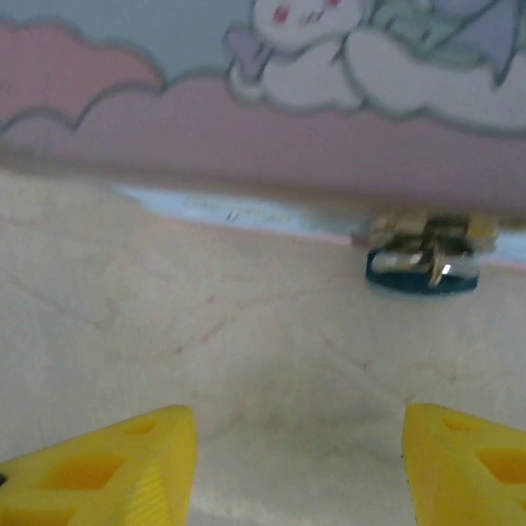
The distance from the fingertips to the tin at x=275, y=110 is 6.7 cm.
